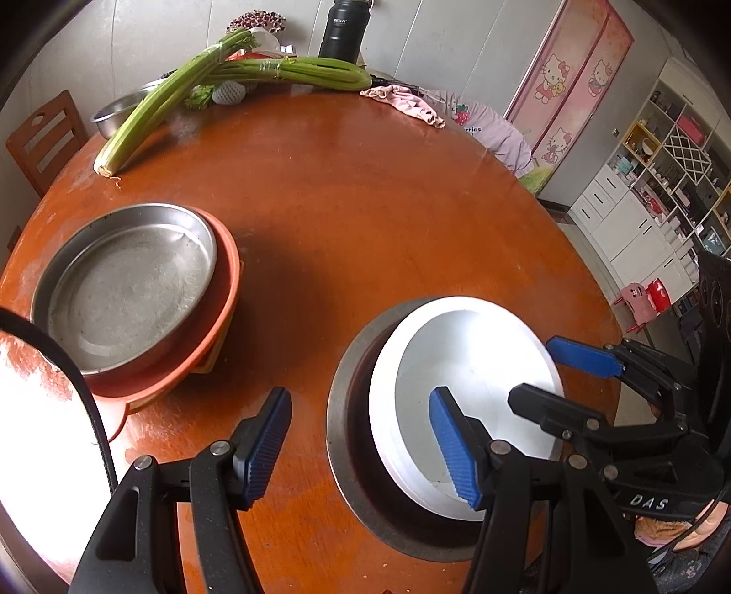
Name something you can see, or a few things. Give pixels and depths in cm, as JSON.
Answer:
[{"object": "orange plate", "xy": [228, 283], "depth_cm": 13.2}, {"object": "wider stainless steel bowl", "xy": [340, 411], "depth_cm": 11.7}, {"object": "steel pan", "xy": [123, 283], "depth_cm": 13.1}, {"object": "round bench", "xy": [365, 205], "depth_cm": 26.1}, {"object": "white bowl", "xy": [475, 379], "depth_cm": 15.4}]

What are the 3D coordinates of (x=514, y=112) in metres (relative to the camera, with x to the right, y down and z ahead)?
(0.906, -1.233, 1.144)

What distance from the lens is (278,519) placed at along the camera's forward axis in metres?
0.119

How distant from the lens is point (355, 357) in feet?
0.430

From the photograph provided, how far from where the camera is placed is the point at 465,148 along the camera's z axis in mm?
434

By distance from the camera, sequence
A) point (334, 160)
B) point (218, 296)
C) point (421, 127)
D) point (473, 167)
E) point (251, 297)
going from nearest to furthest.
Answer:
point (218, 296)
point (251, 297)
point (334, 160)
point (473, 167)
point (421, 127)

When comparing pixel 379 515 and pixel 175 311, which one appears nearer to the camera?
pixel 379 515

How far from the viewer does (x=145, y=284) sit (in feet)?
0.451

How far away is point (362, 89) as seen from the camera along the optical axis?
48.7 cm

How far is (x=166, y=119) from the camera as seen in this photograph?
0.310 meters

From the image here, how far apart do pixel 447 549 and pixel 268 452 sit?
9.0 cm

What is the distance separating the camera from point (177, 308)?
136 millimetres

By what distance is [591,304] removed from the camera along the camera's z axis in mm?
287

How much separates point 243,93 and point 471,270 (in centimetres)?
49.6

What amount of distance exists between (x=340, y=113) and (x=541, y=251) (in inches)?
15.55

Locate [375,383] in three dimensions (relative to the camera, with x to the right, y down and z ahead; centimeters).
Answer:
(0.5, 2.6, 11.2)

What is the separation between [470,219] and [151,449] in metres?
0.365
